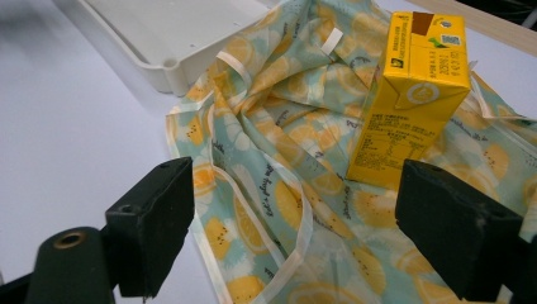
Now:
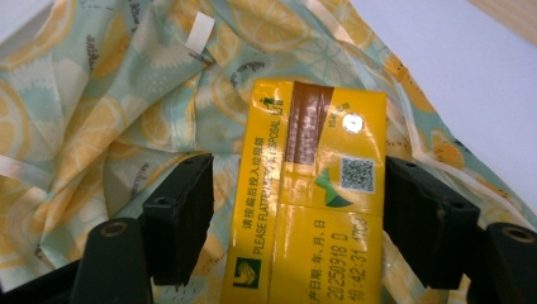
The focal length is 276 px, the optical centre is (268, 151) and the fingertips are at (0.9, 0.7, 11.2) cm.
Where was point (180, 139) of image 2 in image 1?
[313, 95]
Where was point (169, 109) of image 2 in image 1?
[308, 78]
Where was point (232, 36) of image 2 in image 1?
[353, 41]
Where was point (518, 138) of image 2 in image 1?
out of view
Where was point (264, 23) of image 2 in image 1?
[371, 37]
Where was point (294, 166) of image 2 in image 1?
[416, 35]
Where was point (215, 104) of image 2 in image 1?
[338, 79]
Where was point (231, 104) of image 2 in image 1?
[347, 80]
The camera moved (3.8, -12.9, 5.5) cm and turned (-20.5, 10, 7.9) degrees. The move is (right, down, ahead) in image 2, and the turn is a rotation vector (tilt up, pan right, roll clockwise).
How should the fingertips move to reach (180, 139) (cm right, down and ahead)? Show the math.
Match in image 1: (313, 95)
Lens distortion: small
Corrected for the turn = (313, 95) rotated by (20.5, -10, -7.9) degrees = (250, -23)
Disparity in y = -23 - 139 = -162 px
Pixels from centre = -23 - 151 = -174 px
Depth = (focal length * move down - pixels from centre * move ahead) / disparity = (276 * (-12.9) - (-174) * 5.5) / (-162) = (-3560.4 - (-957)) / (-162) = -2603.4 / (-162) = 16.1 cm
Right of the camera = (x - centre x) * depth / focal length = (180 - 268) * 16.1 / 276 = -5.1 cm
Down from the camera = (y - centre y) * depth / focal length = (139 - 151) * 16.1 / 276 = -0.7 cm
From the fingertips = (right, down, depth) - fingertips = (-5.1, -0.7, 16.1) - (0.9, 0.7, 11.2) = (-6.0, -1.4, 4.9) cm
Between the fingers? no
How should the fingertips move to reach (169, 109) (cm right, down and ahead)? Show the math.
Match in image 1: (308, 78)
Lens distortion: small
Corrected for the turn = (308, 78) rotated by (20.5, -10, -7.9) degrees = (242, -46)
Disparity in y = -46 - 109 = -155 px
Pixels from centre = -46 - 151 = -197 px
Depth = (focal length * move down - pixels from centre * move ahead) / disparity = (276 * (-12.9) - (-197) * 5.5) / (-155) = (-3560.4 - (-1083.5)) / (-155) = -2476.9 / (-155) = 16.0 cm
Right of the camera = (x - centre x) * depth / focal length = (169 - 268) * 16.0 / 276 = -5.7 cm
Down from the camera = (y - centre y) * depth / focal length = (109 - 151) * 16.0 / 276 = -2.4 cm
From the fingertips = (right, down, depth) - fingertips = (-5.7, -2.4, 16.0) - (0.9, 0.7, 11.2) = (-6.6, -3.1, 4.8) cm
Between the fingers? no
